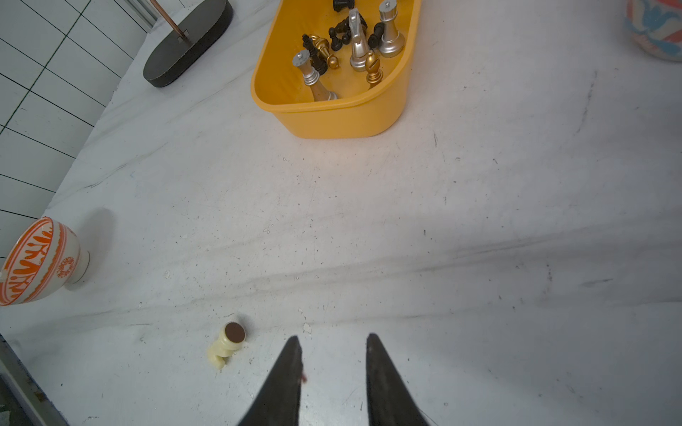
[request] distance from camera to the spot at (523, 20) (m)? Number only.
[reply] 0.235
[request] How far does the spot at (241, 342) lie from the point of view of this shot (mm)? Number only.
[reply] 219
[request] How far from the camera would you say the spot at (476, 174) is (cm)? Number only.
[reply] 20.3
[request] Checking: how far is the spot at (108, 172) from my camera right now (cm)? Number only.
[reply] 44.4
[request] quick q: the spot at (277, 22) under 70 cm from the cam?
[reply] Yep.
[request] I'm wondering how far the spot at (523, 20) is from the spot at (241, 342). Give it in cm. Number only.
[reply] 39.6
